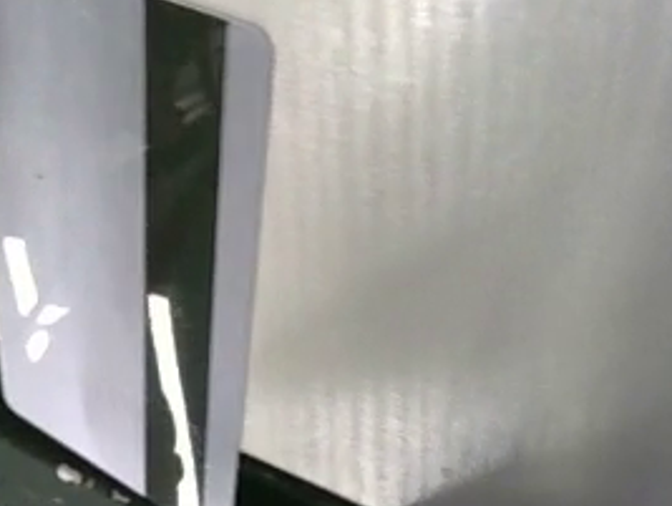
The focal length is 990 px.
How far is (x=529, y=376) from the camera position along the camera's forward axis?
0.109 meters

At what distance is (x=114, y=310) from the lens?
147mm

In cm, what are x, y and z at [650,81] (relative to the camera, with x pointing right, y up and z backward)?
(2.6, 1.4, -9.0)

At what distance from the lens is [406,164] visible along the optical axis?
10.8 centimetres

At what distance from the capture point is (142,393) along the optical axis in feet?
0.501

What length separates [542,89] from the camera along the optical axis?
0.096 m

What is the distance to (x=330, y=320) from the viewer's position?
0.123 meters

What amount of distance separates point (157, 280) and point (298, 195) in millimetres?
32

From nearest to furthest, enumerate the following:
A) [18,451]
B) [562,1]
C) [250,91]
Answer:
[562,1]
[250,91]
[18,451]

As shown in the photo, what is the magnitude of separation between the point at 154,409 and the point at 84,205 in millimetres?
34

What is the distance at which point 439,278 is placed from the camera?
0.111 meters

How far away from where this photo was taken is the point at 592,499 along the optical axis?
0.111m

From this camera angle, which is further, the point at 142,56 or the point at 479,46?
the point at 142,56

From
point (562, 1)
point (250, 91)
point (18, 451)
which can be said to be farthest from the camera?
point (18, 451)

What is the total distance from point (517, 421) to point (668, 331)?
2.2 cm

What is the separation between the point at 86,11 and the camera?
12.5cm

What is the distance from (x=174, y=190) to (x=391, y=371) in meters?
0.037

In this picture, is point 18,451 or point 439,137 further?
point 18,451

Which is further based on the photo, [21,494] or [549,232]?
[21,494]

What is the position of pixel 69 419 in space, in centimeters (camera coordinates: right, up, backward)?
(-4.7, -2.9, -16.8)

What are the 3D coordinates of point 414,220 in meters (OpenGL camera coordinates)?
(0.008, 0.003, -0.110)

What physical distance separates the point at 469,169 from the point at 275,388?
0.150 feet

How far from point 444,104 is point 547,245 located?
0.68 inches
